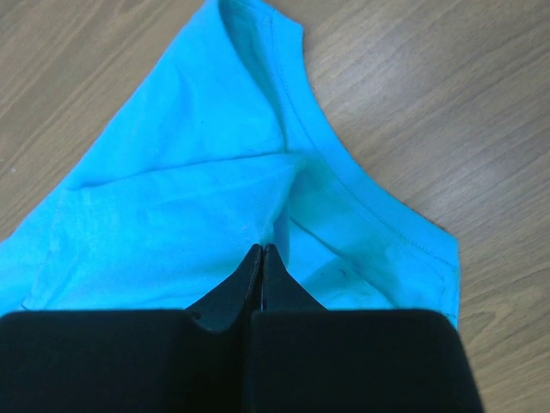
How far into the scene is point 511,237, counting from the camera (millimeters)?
Looks like 196 mm.
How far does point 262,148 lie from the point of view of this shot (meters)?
About 0.205 m from the camera.
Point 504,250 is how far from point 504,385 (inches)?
Best guess: 3.6 in.
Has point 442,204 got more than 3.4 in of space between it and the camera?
yes
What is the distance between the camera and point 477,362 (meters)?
Somewhere near 0.215 m.
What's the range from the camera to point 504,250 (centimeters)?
19.8 cm, roughly.
